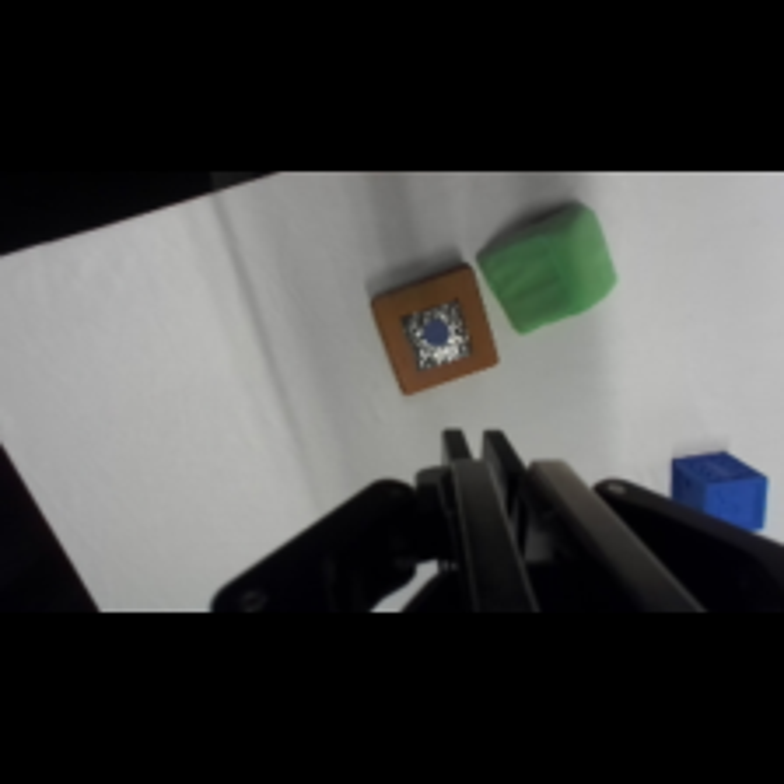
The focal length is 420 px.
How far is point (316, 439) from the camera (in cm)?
42.6
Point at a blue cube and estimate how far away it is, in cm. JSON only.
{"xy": [726, 488], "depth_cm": 39.5}
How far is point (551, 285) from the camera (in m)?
0.35
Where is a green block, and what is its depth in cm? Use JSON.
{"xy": [558, 267], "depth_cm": 34.0}
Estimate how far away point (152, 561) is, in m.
0.46
